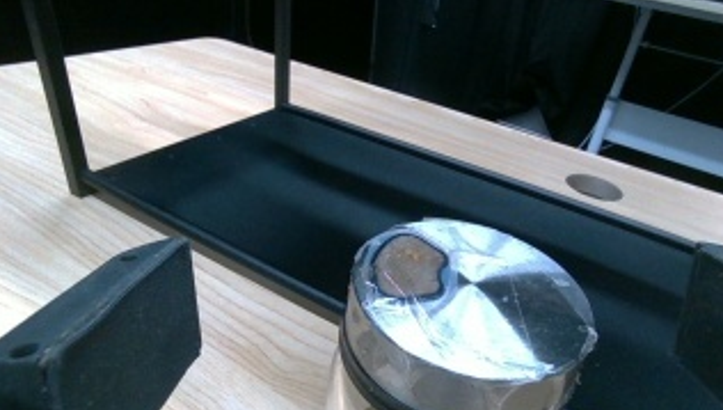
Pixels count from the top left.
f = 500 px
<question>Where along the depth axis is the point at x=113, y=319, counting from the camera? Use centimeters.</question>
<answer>7.1 cm</answer>
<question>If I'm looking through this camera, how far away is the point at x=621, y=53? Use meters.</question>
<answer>1.737 m</answer>
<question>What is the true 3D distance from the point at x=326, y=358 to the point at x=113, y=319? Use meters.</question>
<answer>0.192 m</answer>
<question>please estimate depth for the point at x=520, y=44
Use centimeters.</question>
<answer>200.1 cm</answer>
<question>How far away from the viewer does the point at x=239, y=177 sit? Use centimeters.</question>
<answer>36.4 cm</answer>
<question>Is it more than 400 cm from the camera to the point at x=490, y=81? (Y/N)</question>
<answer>N</answer>
